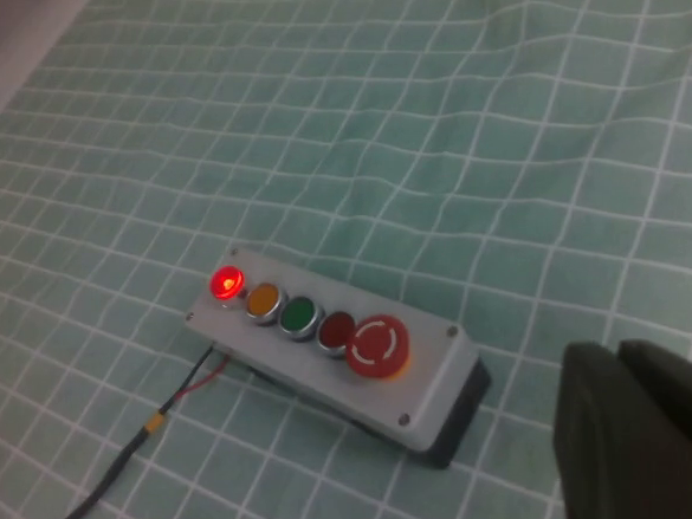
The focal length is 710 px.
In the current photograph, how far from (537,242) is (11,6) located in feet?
3.675

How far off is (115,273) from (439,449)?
399 mm

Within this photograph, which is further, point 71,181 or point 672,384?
point 71,181

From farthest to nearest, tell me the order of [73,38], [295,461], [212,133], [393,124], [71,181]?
1. [73,38]
2. [71,181]
3. [212,133]
4. [393,124]
5. [295,461]

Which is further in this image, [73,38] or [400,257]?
[73,38]

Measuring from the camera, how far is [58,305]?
702mm

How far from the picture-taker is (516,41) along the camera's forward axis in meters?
0.635

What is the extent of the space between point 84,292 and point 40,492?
0.199m

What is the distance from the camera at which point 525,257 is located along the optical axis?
50.1 centimetres

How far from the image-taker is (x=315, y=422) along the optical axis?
0.501 metres

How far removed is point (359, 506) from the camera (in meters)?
0.453

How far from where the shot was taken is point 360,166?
2.062ft

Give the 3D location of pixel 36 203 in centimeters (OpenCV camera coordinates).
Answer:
(-36.0, -6.5, 83.2)

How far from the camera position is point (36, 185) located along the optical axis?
33.77 inches

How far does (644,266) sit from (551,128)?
152 millimetres

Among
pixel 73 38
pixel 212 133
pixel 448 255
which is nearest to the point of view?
pixel 448 255

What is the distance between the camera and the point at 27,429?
0.618 metres

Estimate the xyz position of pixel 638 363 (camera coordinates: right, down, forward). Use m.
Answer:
(0.042, 0.015, 0.103)

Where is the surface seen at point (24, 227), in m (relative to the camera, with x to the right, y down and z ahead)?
(-0.365, -0.036, 0.813)

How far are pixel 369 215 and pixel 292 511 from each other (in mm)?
239

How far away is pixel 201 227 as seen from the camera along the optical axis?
0.678m

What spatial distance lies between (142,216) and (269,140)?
6.00 inches

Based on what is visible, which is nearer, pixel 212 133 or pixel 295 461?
pixel 295 461
